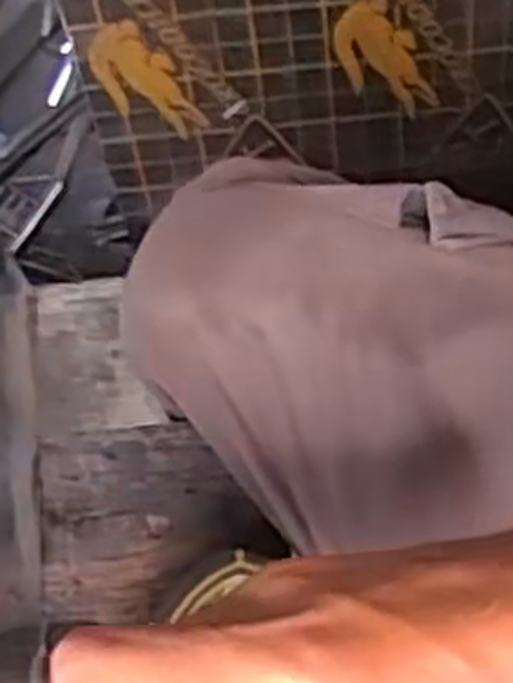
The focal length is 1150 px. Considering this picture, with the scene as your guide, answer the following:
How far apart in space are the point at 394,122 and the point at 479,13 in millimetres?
110

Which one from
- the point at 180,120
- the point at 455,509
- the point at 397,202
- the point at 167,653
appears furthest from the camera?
the point at 180,120

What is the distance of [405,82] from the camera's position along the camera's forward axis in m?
0.858

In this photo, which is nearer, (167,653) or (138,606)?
(167,653)

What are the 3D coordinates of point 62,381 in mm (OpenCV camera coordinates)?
(-146, 31, 881)

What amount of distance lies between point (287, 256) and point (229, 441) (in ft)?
0.258

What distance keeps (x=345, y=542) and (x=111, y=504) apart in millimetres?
122

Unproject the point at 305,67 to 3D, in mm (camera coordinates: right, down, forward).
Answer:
(36, -197, 849)

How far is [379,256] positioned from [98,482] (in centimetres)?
16.3

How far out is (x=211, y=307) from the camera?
46.6cm

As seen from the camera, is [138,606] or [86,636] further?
[138,606]

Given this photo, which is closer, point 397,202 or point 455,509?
point 455,509

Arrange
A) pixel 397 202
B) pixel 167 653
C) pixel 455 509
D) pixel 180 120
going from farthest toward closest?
pixel 180 120 → pixel 397 202 → pixel 455 509 → pixel 167 653

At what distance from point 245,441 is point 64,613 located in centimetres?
11.3

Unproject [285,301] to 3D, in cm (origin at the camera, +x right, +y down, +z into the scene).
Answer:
(1.2, -1.5, 45.5)

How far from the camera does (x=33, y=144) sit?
1161 millimetres

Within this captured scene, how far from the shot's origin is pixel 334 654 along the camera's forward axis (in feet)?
0.793

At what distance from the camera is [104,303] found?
90.5cm

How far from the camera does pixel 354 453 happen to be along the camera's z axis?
438 millimetres

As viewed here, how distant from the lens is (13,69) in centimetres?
144.0

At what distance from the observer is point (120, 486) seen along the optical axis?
0.513 metres

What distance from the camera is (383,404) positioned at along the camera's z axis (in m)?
0.440

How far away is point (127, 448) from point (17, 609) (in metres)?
0.085
